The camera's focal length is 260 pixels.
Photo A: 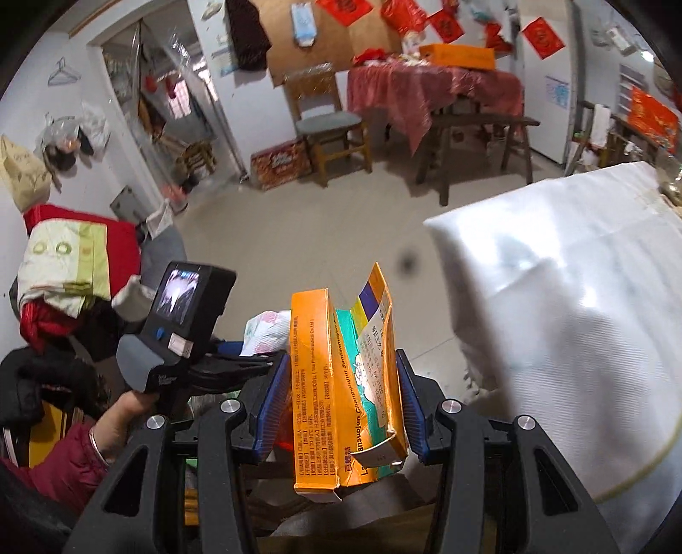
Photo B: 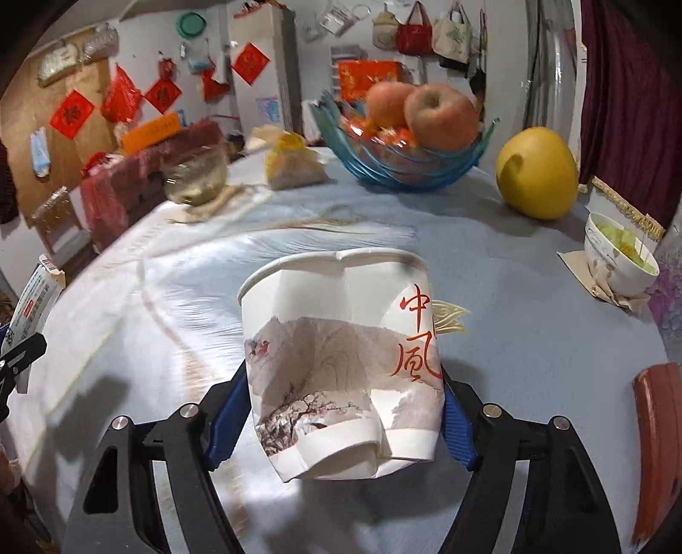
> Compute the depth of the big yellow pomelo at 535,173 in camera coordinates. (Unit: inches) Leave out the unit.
9.2
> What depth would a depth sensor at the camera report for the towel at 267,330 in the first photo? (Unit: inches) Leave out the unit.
7.7
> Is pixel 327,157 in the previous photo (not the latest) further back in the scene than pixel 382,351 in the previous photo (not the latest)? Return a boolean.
true
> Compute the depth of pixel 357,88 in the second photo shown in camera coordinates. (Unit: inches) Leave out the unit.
56.7
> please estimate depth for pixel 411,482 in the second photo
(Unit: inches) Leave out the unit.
3.9
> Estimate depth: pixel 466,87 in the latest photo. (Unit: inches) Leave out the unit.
54.4
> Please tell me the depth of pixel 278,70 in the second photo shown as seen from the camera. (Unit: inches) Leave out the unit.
62.0
